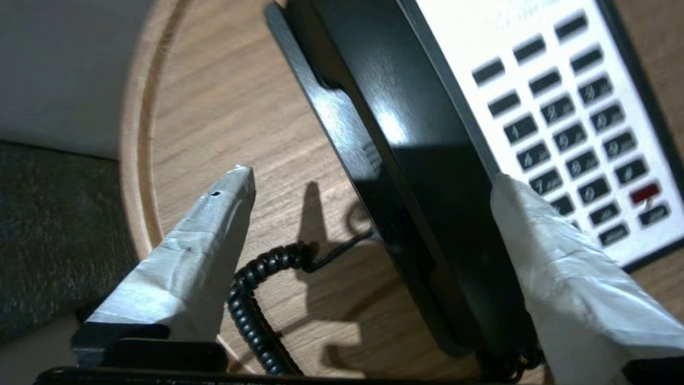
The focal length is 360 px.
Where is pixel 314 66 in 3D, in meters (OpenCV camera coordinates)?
(-0.014, -0.066, 0.186)

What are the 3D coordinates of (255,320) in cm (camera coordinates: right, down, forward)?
(-5.6, 8.3, 22.8)

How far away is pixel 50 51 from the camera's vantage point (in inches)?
14.52

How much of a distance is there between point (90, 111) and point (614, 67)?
0.595 metres

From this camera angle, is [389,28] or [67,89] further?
[67,89]

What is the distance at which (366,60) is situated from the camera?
0.509 feet

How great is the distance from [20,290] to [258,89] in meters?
0.414

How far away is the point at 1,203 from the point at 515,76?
0.593 meters

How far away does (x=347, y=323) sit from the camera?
0.775 feet

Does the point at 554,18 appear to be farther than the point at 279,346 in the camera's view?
No

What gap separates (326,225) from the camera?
237 millimetres

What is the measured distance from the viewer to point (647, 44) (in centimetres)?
22.6

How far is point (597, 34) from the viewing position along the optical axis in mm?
162

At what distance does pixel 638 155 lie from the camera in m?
0.168

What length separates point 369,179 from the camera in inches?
7.39

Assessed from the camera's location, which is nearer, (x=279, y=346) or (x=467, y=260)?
(x=467, y=260)

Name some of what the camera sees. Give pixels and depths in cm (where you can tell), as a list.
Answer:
- handset (421, 176): 16.0 cm
- coiled cord (244, 309)
- keypad (580, 122): 16.7 cm

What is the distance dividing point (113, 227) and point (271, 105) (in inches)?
21.22
